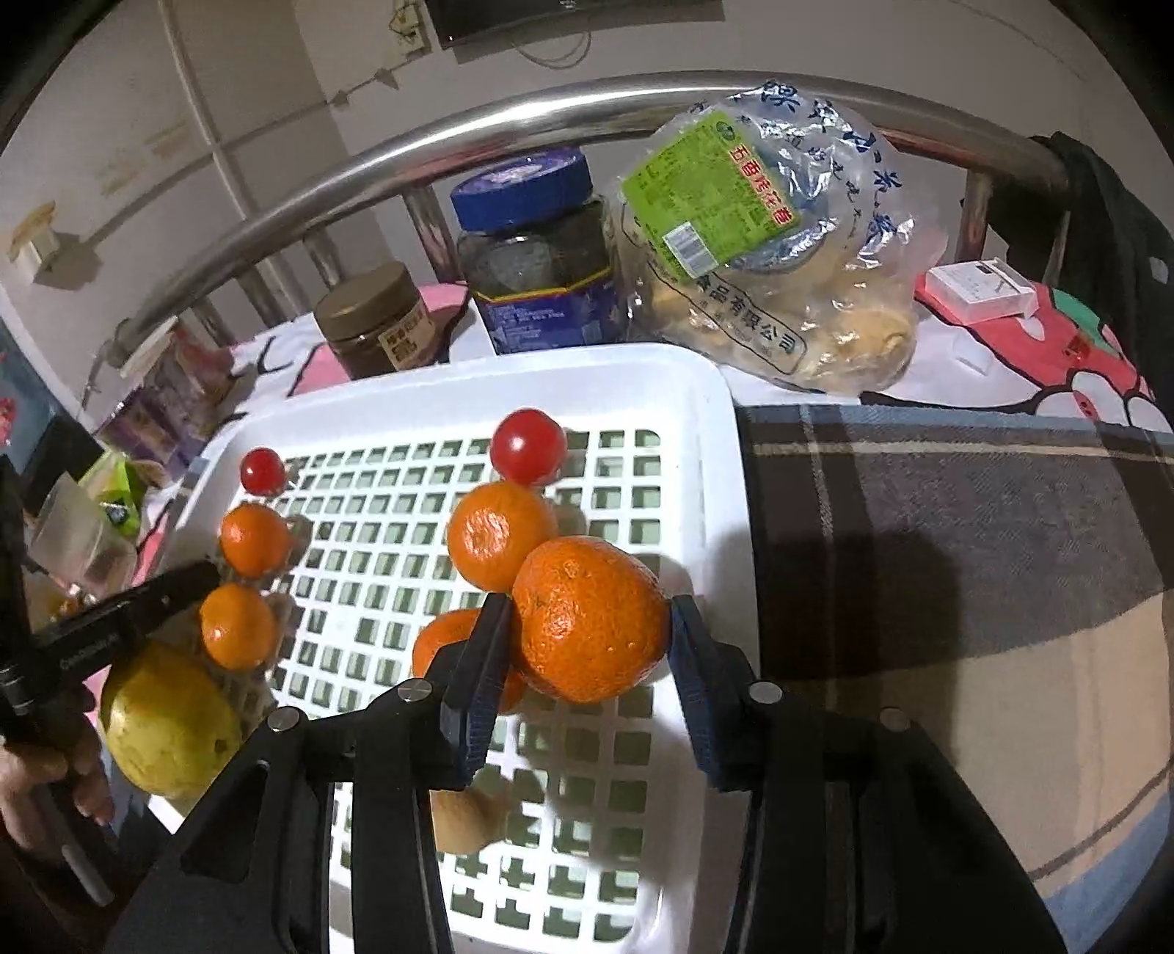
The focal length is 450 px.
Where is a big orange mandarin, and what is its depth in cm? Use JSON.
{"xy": [593, 610], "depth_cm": 10.9}
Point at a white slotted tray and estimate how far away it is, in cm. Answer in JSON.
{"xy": [596, 859], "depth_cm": 10.2}
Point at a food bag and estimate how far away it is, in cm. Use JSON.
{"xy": [772, 230], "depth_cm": 16.3}
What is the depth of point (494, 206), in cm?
15.4
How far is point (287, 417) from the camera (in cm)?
23.8
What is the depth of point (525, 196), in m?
0.151
